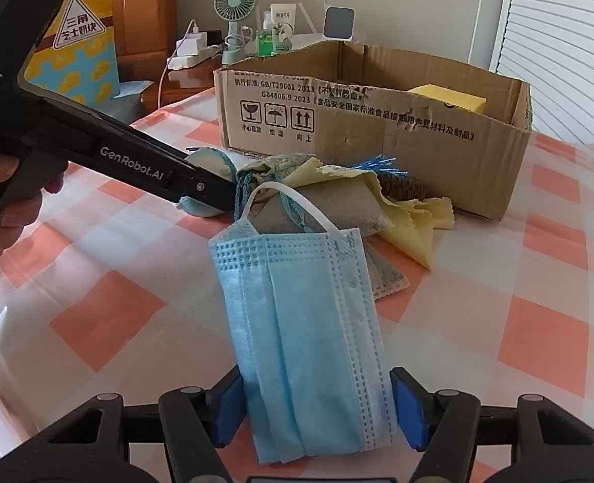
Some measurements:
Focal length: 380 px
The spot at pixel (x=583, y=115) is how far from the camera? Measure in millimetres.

468

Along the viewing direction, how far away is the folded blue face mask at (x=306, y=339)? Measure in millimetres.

121

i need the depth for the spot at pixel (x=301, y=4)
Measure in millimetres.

882

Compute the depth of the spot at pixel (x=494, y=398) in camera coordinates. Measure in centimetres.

15.0

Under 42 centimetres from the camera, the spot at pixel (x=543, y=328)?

yes

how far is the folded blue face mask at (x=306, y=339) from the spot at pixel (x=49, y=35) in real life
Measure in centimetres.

82.1

